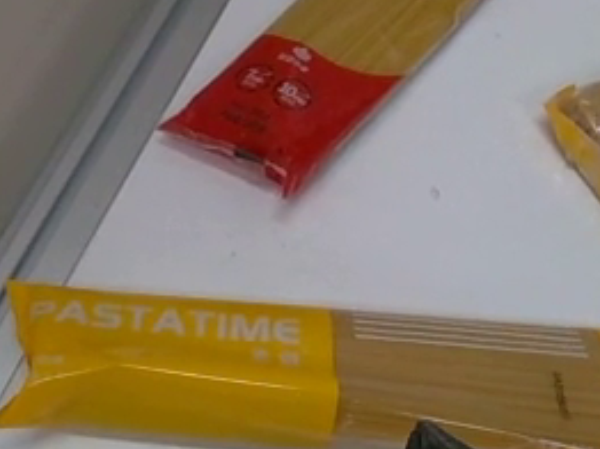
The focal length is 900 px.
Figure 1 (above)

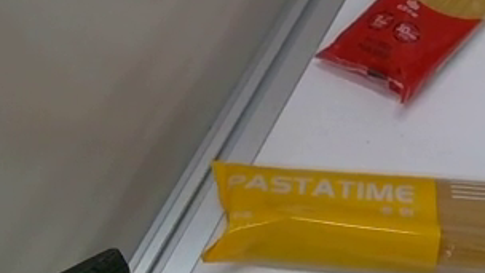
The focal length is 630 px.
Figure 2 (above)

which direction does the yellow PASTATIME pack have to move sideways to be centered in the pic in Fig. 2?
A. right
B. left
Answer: B
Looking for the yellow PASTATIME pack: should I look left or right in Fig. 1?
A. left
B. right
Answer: A
